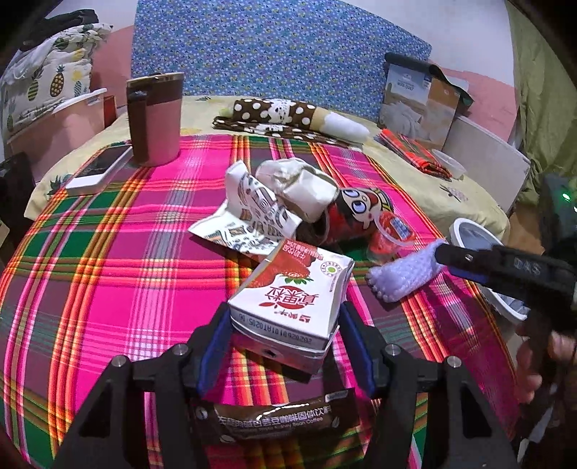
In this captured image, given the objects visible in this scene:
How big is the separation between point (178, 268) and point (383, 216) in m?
0.181

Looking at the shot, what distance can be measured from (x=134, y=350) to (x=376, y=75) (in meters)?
1.655

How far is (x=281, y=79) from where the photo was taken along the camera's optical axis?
103.5 centimetres

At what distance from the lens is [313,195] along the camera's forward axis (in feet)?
0.511

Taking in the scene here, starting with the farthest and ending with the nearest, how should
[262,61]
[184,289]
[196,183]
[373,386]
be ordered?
[262,61]
[196,183]
[184,289]
[373,386]

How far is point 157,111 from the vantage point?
205 mm

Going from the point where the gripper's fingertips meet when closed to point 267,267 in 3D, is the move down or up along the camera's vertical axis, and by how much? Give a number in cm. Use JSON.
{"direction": "up", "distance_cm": 2.4}

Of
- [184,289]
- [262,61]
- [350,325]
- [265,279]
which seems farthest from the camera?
[262,61]

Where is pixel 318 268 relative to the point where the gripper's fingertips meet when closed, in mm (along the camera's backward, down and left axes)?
(-1, -23, -20)

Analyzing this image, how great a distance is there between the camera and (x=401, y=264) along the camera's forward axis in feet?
0.520

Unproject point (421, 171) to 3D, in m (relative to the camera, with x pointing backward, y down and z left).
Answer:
(-0.728, -0.308, -0.542)

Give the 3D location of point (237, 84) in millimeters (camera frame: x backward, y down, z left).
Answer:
(-1015, -956, 278)

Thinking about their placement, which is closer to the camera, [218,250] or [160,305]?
[160,305]

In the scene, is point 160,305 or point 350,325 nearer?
point 350,325

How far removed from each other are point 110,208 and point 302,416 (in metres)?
0.262

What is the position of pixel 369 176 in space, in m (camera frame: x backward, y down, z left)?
(-0.353, -0.125, -0.145)

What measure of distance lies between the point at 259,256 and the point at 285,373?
0.083m

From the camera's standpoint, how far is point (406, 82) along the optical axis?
86.7 cm

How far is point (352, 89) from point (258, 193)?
1.426 meters

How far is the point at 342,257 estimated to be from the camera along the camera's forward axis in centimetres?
14.3

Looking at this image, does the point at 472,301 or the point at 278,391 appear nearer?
the point at 278,391

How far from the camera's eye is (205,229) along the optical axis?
0.586 ft

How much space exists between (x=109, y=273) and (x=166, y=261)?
0.177ft

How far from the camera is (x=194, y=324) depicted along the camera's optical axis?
0.130m

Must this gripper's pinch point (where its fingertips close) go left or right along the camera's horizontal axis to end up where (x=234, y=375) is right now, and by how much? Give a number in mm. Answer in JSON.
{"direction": "left", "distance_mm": 29}

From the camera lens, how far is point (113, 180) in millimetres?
225

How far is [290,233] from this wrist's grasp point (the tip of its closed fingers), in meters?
0.057
